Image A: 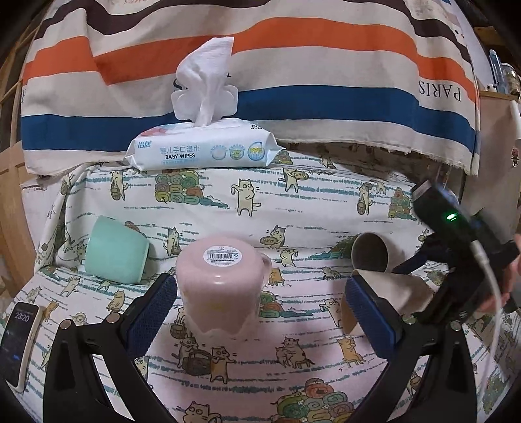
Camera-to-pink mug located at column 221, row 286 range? Around 0.148 metres.
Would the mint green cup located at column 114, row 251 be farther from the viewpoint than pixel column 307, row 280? No.
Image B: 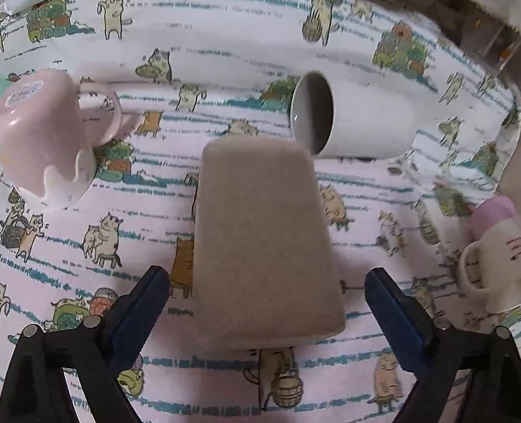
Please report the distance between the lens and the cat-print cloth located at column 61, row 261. Around 0.135 metres.
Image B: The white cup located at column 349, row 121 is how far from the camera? Around 0.181 metres.
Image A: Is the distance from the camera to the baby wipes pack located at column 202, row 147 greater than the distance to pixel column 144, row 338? Yes.
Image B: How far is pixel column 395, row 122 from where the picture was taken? Around 0.199 metres.
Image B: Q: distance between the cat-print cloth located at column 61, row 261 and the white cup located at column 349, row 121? Around 0.240 metres.
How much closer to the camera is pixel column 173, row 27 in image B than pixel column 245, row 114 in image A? 0.140 metres.
